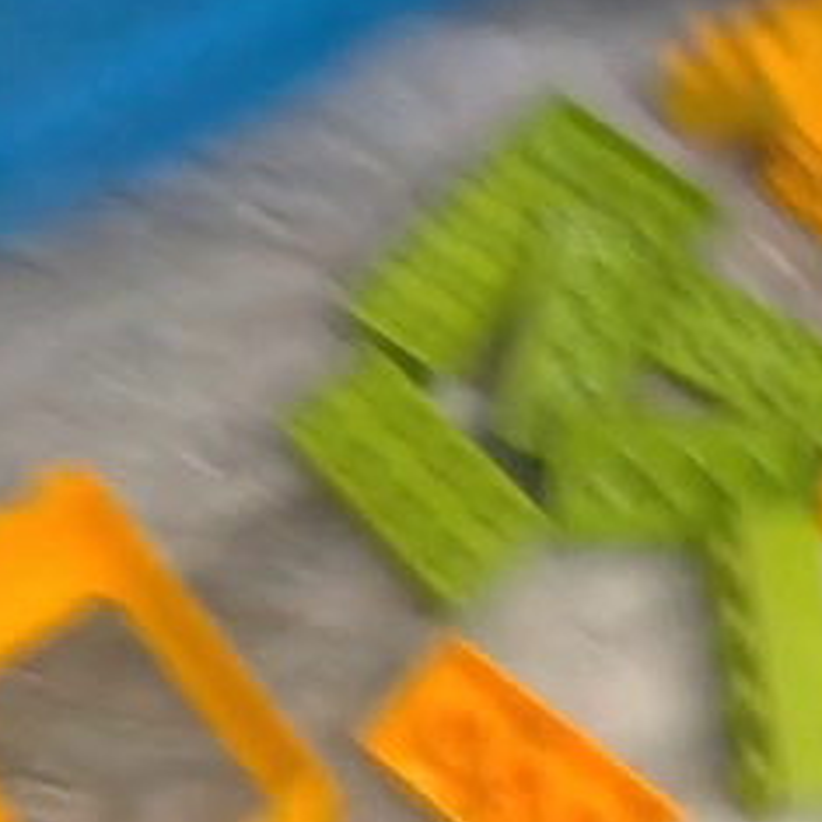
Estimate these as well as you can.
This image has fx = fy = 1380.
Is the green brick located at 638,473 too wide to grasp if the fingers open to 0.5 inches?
Yep
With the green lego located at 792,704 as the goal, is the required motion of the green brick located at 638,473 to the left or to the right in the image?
right
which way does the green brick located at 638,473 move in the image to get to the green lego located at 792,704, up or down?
down
